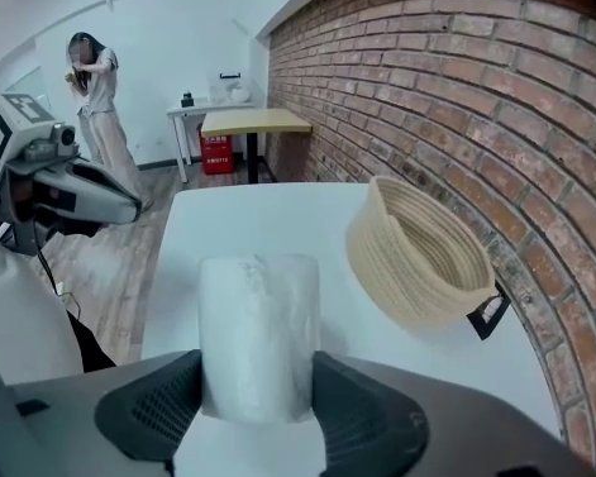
How far is the desk seen at <254, 120> from where the picture was taken? I need it in mm. Roughly is fine.
1085
Camera distance of pixel <156, 227>? I need it in mm. Roughly is fine.
1320
